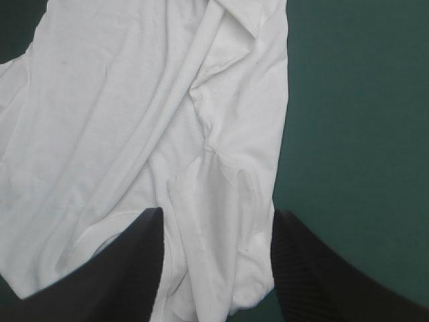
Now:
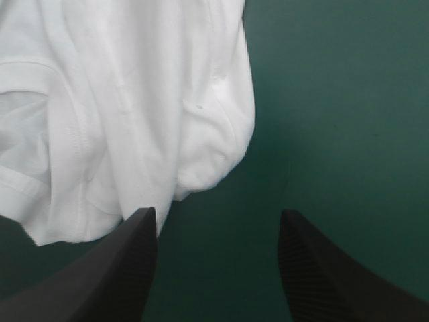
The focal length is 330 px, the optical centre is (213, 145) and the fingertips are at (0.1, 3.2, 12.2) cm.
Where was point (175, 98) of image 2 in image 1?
[233, 244]
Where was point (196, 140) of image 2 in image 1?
[244, 272]
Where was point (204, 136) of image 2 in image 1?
[249, 270]
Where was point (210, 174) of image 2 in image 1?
[253, 297]
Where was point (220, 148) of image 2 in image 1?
[260, 279]
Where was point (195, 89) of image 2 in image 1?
[244, 238]
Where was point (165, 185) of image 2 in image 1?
[225, 301]
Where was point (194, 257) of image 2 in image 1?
out of view
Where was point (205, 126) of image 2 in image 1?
[250, 263]
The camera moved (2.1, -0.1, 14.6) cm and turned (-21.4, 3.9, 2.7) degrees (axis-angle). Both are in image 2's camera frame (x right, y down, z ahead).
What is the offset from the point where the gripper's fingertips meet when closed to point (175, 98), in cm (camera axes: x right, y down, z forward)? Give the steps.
Same point in image 1: (233, 244)
Lens distortion: small
With the camera's turn undone = (233, 244) rotated by (21.4, -3.9, -2.7) degrees = (212, 117)
Shift in x = 212 - 175 = 37 px
Pixels from centre = 212 - 213 = -1 px
Depth = (focal length * move right - pixels from centre * move ahead) / shift = (330 * 2.1 - (-1) * 14.6) / 37 = (693 - (-14.6)) / 37 = 707.6 / 37 = 19.1 cm
Right of the camera = (x - centre x) * depth / focal length = (175 - 213) * 19.1 / 330 = -2.2 cm
Down from the camera = (y - centre y) * depth / focal length = (98 - 145) * 19.1 / 330 = -2.7 cm
From the fingertips = (right, down, depth) - fingertips = (-2.2, -2.7, 19.1) - (0.1, 3.2, 12.2) = (-2.3, -5.9, 6.9) cm
If I closed now, would that point be between the fingertips? no
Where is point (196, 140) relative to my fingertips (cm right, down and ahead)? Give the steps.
Same point in image 1: (244, 272)
Lens distortion: small
With the camera's turn undone = (244, 272) rotated by (21.4, -3.9, -2.7) degrees = (223, 142)
Shift in x = 223 - 196 = 27 px
Pixels from centre = 223 - 213 = 10 px
Depth = (focal length * move right - pixels from centre * move ahead) / shift = (330 * 2.1 - 10 * 14.6) / 27 = (693 - 146) / 27 = 547 / 27 = 20.3 cm
Right of the camera = (x - centre x) * depth / focal length = (196 - 213) * 20.3 / 330 = -1.0 cm
Down from the camera = (y - centre y) * depth / focal length = (140 - 145) * 20.3 / 330 = -0.3 cm
From the fingertips = (right, down, depth) - fingertips = (-1.0, -0.3, 20.3) - (0.1, 3.2, 12.2) = (-1.1, -3.5, 8.1) cm
If I closed now, would that point be between the fingertips? no
